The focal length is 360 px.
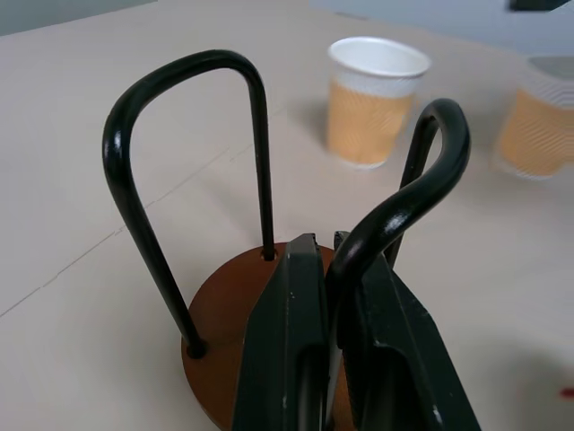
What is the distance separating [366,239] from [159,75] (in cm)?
6.3

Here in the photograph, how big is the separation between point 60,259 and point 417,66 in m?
0.286

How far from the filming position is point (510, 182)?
0.985ft

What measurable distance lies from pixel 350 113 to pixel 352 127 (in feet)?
0.037

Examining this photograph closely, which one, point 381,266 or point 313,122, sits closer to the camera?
point 381,266

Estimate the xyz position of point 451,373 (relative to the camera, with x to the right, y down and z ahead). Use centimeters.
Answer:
(2.7, 2.6, 5.7)

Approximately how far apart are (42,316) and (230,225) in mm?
121

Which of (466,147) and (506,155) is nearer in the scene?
(466,147)

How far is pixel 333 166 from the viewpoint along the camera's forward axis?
305 mm

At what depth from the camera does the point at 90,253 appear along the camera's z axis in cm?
22.8

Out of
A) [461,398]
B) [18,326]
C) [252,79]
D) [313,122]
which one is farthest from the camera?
[313,122]

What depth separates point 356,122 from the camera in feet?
0.883

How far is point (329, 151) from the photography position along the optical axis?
0.315 metres

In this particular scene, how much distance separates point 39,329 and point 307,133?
0.839 feet

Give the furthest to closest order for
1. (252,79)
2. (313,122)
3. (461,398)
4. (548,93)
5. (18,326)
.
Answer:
(313,122)
(548,93)
(18,326)
(252,79)
(461,398)

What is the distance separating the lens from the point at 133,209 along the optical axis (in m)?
0.087

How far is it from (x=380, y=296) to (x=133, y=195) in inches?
2.41

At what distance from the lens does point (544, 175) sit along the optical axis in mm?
296

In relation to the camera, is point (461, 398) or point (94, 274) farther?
point (94, 274)

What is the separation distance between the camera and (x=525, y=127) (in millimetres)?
278

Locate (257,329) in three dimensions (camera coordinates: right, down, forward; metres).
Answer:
(-0.005, 0.020, 0.064)

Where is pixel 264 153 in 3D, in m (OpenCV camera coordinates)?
(-0.009, -0.026, 0.142)

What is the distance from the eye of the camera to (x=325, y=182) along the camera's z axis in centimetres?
28.9
